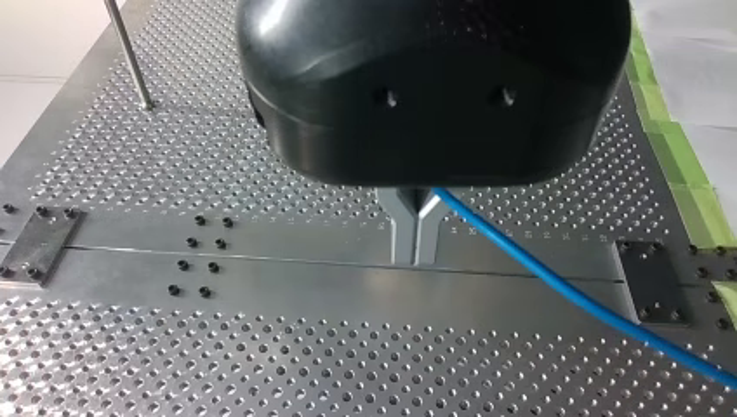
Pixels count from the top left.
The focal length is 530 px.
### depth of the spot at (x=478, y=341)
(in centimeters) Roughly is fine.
Looks like 49 centimeters.

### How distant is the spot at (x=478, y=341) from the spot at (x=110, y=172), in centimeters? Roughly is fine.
roughly 46 centimeters

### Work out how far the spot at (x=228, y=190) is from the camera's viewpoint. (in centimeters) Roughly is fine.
The camera is 61 centimeters from the spot at (x=228, y=190).

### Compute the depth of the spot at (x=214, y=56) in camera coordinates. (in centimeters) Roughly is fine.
I'd estimate 79 centimeters.

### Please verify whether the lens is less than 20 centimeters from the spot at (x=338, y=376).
No

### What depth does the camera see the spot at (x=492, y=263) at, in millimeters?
Approximately 548 millimeters.

